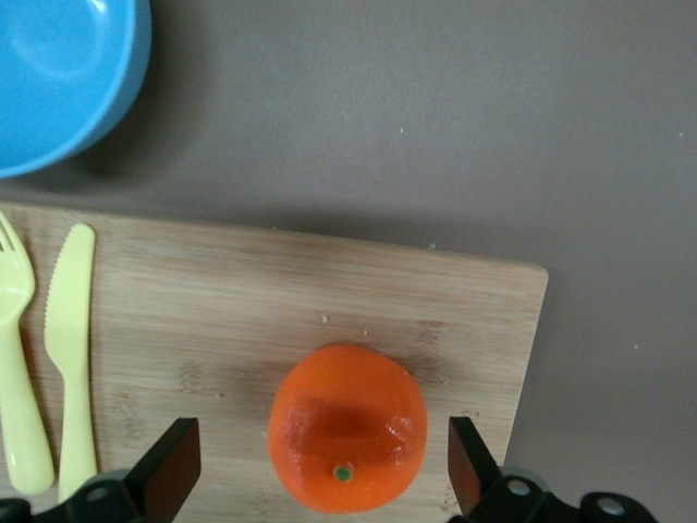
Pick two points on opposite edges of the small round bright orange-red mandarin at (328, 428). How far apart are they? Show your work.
Real size ≈ 7.1 cm
Edges: (268, 428), (427, 428)
Size in the image = 427 - 268 = 159 px
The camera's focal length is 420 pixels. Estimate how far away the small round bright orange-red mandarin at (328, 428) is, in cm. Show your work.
Depth = focal length · real size / size in the image = 420 · 7.1 / 159 = 18.8 cm
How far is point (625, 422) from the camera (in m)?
0.252
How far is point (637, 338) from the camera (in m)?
0.240
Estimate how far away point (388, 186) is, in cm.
21.8
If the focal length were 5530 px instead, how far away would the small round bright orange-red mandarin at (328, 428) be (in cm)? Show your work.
Depth = focal length · real size / size in the image = 5530 · 7.1 / 159 = 246.9 cm
